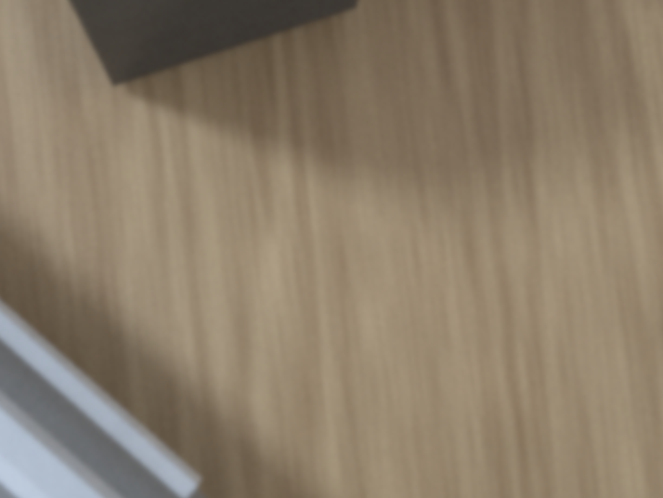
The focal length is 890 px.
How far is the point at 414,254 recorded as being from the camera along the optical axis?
0.12m

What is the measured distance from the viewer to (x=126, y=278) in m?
0.11

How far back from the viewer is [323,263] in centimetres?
11.4

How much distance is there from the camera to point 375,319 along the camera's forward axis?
0.374 feet

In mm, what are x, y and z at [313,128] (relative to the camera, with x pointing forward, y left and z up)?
(117, 2, 15)

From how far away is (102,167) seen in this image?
0.373 feet

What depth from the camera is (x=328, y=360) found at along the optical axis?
0.370 feet

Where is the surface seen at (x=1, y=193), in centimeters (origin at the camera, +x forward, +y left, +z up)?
(11.2, 4.1, 0.7)

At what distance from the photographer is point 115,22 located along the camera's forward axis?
9.6cm

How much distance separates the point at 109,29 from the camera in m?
0.10

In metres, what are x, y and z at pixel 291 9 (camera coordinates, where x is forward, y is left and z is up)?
(0.110, 0.005, 0.029)

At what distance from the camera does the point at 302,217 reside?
0.12m
